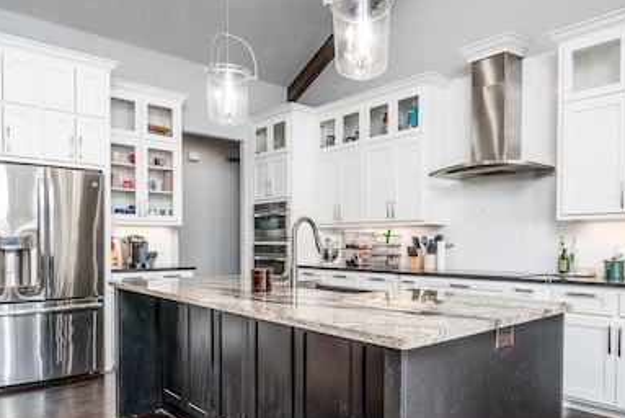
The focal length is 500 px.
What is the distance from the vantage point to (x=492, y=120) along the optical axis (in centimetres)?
436

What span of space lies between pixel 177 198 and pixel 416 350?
14.6 feet

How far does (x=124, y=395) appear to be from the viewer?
324 cm

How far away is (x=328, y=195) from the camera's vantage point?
595cm

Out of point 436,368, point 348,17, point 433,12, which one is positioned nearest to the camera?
point 436,368

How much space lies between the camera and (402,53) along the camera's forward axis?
224 inches

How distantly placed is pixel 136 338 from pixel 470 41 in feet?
13.5

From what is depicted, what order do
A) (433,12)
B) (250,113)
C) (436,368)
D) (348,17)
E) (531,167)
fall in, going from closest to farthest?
(436,368) < (348,17) < (531,167) < (433,12) < (250,113)

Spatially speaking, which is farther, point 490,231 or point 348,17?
point 490,231

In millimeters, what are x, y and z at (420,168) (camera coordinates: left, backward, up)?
(-1072, -4891, 386)

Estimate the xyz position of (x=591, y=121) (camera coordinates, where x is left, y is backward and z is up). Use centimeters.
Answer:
(-207, -364, 64)

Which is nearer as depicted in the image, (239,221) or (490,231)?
(490,231)

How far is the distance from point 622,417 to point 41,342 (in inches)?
174

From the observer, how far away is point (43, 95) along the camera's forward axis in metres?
4.42

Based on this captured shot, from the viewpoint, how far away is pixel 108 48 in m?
5.51

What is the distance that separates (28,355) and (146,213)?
5.74 feet

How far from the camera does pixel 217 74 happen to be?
303 cm

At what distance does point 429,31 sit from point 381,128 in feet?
3.78

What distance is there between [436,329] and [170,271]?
410 cm

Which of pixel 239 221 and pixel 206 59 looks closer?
pixel 206 59

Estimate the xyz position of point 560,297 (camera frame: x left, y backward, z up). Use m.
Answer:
(-1.79, -3.46, -0.64)

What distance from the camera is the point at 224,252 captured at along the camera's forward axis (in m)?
7.47

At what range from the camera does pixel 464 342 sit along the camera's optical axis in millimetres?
1633
